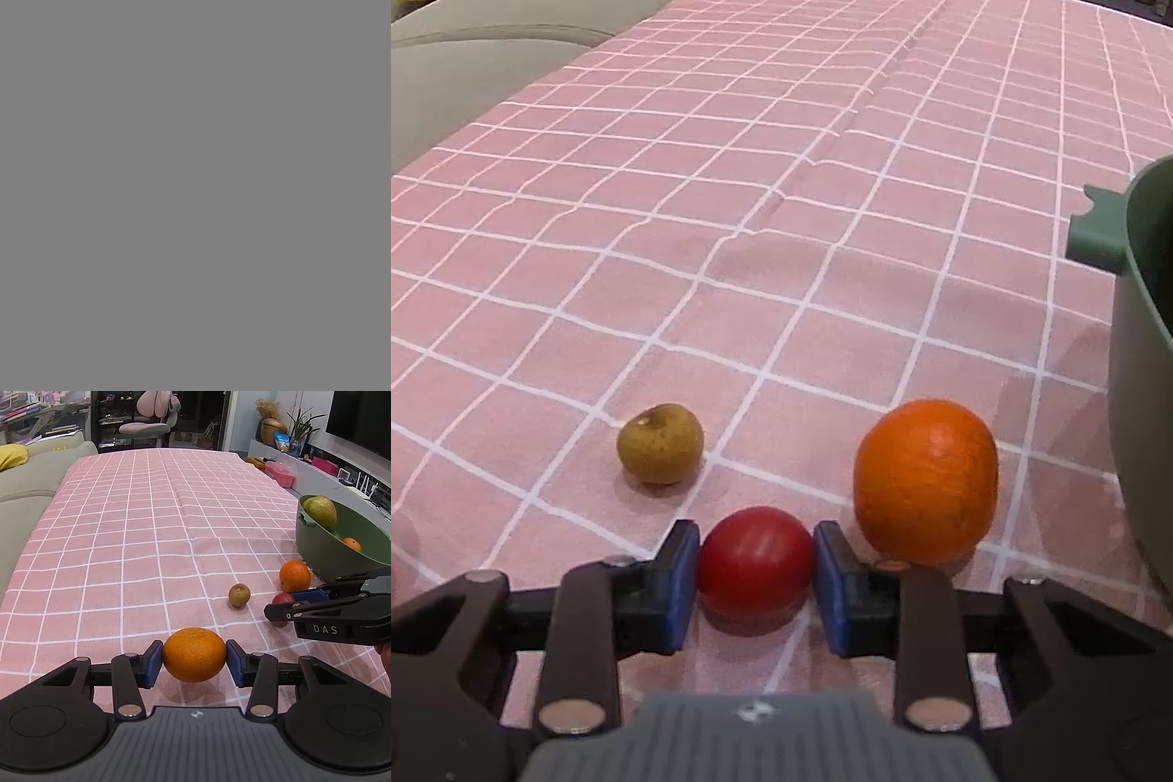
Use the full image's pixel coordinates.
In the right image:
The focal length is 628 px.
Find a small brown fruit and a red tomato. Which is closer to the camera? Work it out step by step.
Small brown fruit: pixel (660, 443), depth ≈ 18.8 cm
Red tomato: pixel (755, 561), depth ≈ 12.6 cm
Compare the depths: 12.6 < 18.8
Closer: red tomato
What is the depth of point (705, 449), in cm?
20.9
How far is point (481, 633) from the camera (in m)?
0.074
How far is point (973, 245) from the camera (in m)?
0.278
